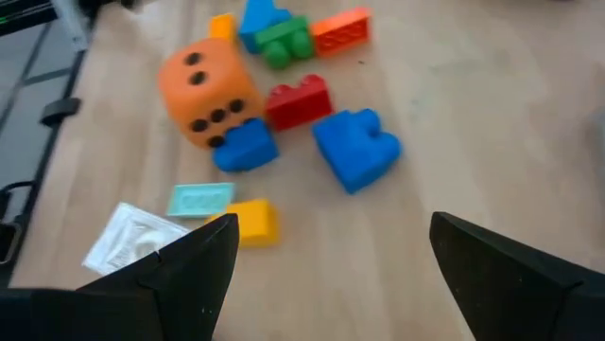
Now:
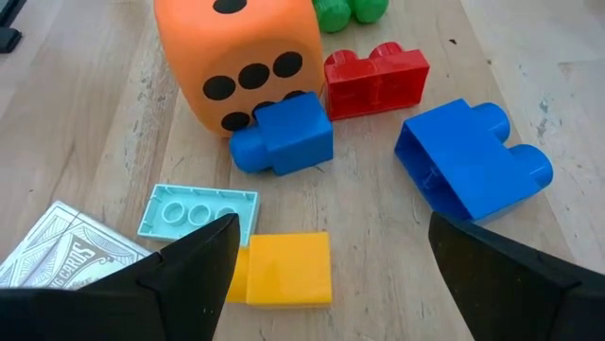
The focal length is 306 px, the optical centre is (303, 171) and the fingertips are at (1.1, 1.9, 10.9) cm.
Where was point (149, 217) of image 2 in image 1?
[173, 205]
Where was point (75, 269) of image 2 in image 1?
[136, 237]
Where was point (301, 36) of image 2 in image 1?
[239, 89]
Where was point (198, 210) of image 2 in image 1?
[201, 197]
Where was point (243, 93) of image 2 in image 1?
[214, 125]
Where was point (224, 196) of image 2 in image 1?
[215, 187]
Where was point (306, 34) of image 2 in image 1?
[242, 88]
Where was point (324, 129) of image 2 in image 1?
[265, 140]
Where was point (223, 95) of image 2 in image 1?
[203, 128]
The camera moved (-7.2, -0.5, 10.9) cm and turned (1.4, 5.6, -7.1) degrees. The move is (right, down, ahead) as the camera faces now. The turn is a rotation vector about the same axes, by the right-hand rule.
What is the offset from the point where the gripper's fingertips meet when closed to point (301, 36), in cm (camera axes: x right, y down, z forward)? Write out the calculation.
Match in image 1: (239, 89)
Lens distortion: small
With the camera's turn undone = (239, 89) rotated by (-1.4, -5.6, 7.1) degrees = (218, 86)
Parallax in x = 218 - 301 = -83 px
Pixels from centre = 218 - 303 = -85 px
Depth = (focal length · move right - pixels from centre · move ahead) / parallax = (306 · (-7.2) - (-85) · 10.9) / (-83) = (-2203.2 - (-926.5)) / (-83) = -1276.7 / (-83) = 15.4 cm
Right of the camera = (x - centre x) · depth / focal length = (301 - 303) · 15.4 / 306 = -0.1 cm
Down from the camera = (y - centre y) · depth / focal length = (36 - 171) · 15.4 / 306 = -6.8 cm
Offset = (right, down, depth) - fingertips = (-0.1, -6.8, 15.4) - (1.1, 1.9, 10.9) = (-1.2, -8.7, 4.5) cm
Between the fingers? no
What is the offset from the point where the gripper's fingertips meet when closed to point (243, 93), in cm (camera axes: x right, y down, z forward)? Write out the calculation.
Match in image 1: (214, 125)
Lens distortion: small
With the camera's turn undone = (214, 125) rotated by (-1.4, -5.6, 7.1) degrees = (187, 118)
Parallax in x = 187 - 243 = -56 px
Pixels from centre = 187 - 303 = -116 px
Depth = (focal length · move right - pixels from centre · move ahead) / parallax = (306 · (-7.2) - (-116) · 10.9) / (-56) = (-2203.2 - (-1264.4)) / (-56) = -938.8 / (-56) = 16.8 cm
Right of the camera = (x - centre x) · depth / focal length = (243 - 303) · 16.8 / 306 = -3.3 cm
Down from the camera = (y - centre y) · depth / focal length = (93 - 171) · 16.8 / 306 = -4.3 cm
Offset = (right, down, depth) - fingertips = (-3.3, -4.3, 16.8) - (1.1, 1.9, 10.9) = (-4.4, -6.2, 5.9) cm
Between the fingers? no
